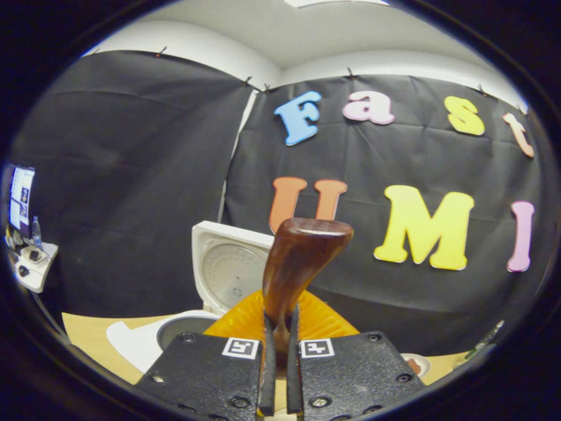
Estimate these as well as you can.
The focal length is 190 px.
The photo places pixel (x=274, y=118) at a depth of 36.1 inches.
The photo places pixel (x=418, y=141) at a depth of 21.0 inches.
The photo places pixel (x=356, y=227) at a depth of 24.1 inches.
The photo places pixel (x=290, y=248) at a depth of 2.9 inches.
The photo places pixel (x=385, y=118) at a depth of 24.0 inches.
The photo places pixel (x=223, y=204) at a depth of 36.7 inches.
